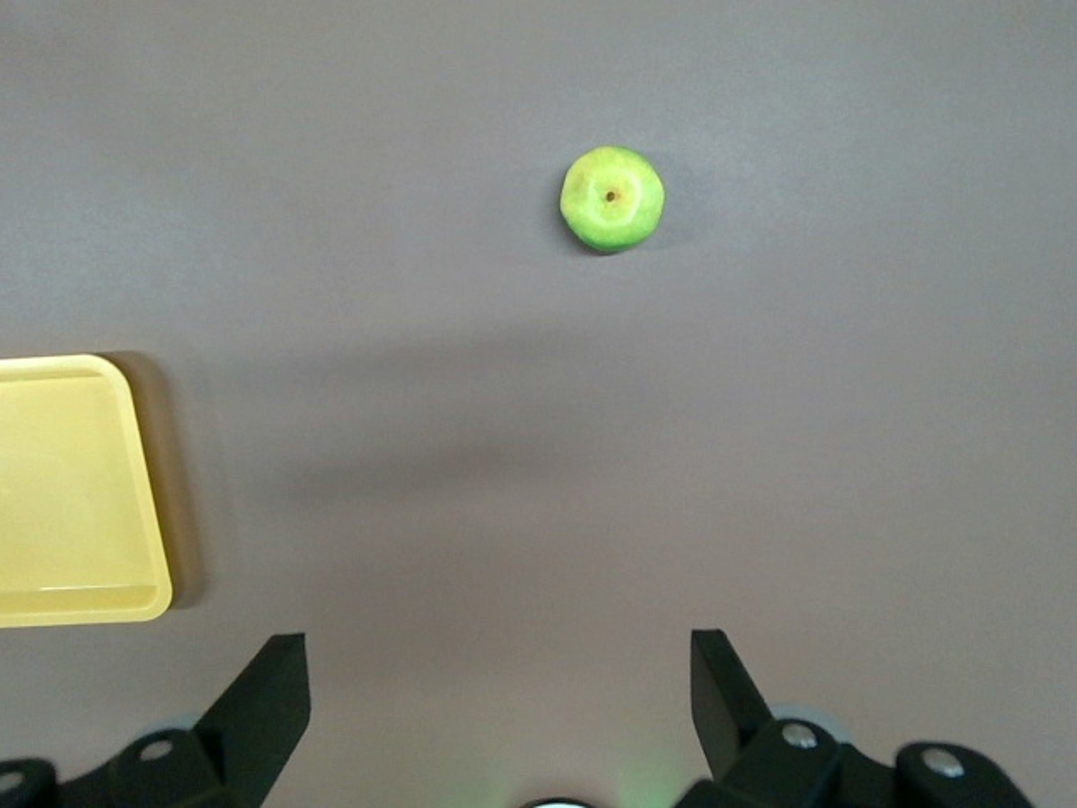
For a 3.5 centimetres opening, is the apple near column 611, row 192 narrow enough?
No.
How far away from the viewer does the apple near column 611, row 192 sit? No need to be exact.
19 inches.
